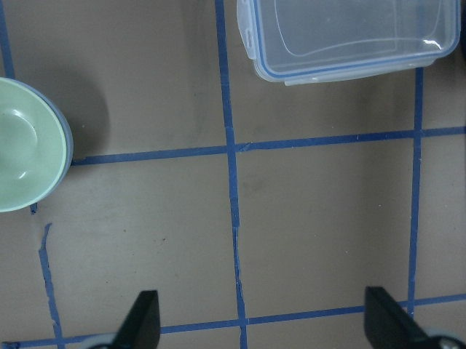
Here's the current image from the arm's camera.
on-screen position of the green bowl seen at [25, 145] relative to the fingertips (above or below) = above
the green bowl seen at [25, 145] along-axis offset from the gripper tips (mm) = 239
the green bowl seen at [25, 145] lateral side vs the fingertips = left
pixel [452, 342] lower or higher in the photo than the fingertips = lower
